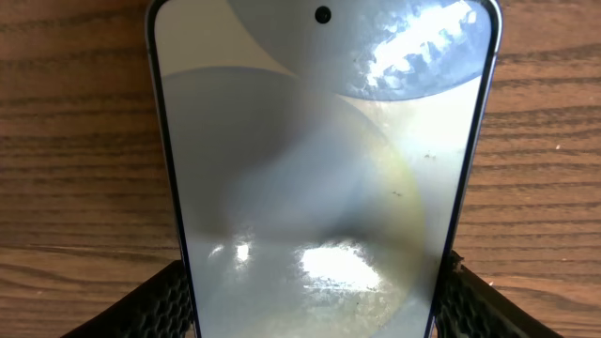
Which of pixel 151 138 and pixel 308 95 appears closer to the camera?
pixel 308 95

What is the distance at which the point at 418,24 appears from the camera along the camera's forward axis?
65mm

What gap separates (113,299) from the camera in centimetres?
11.5

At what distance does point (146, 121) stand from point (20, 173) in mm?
45

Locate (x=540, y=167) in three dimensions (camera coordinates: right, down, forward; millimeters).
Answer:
(80, -1, 101)

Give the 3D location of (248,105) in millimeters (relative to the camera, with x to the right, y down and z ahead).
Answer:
(-12, -15, 71)

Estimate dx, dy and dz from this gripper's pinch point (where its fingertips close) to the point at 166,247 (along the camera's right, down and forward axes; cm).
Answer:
(-4.6, -0.7, 1.1)

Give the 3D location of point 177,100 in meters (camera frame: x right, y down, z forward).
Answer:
(-0.029, -0.016, 0.071)

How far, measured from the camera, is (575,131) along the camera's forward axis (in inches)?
3.79

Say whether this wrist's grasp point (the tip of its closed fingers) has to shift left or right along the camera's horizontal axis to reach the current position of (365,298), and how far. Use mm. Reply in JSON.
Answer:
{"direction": "right", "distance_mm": 20}

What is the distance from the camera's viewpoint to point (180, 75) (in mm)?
69

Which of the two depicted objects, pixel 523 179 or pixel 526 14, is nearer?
pixel 526 14

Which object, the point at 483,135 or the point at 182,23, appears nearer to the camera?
the point at 182,23

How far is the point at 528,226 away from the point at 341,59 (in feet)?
0.319

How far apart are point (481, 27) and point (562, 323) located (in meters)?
0.141

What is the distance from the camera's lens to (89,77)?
83mm

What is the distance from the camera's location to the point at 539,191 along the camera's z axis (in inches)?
4.12

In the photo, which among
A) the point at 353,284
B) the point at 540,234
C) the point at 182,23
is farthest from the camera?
the point at 540,234

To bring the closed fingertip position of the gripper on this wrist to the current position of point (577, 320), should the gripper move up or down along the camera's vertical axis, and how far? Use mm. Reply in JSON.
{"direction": "down", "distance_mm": 32}

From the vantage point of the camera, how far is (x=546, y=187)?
104 millimetres

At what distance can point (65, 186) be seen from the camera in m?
0.095

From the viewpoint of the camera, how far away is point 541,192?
10.5cm

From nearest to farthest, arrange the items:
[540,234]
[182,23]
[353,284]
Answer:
[182,23], [353,284], [540,234]

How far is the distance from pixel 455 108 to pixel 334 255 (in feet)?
0.159

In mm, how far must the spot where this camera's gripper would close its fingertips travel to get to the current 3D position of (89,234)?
72

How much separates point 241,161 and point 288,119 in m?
0.015
